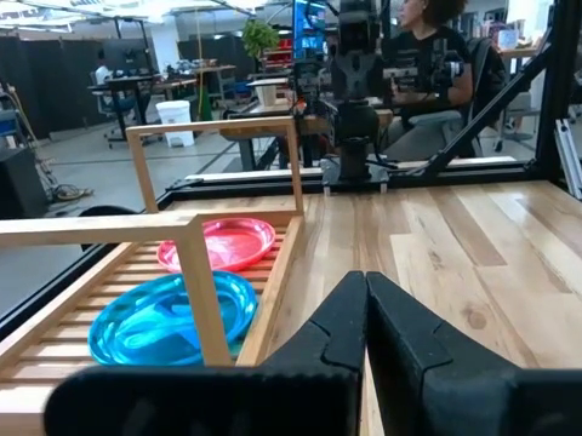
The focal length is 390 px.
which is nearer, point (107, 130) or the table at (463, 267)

The table at (463, 267).

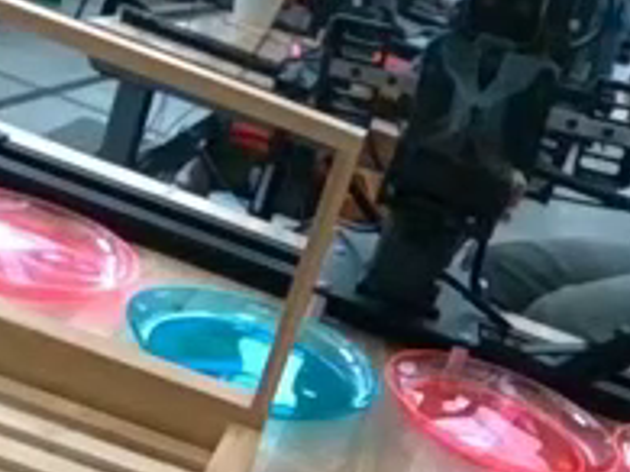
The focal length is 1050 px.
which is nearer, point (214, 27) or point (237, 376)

Point (237, 376).

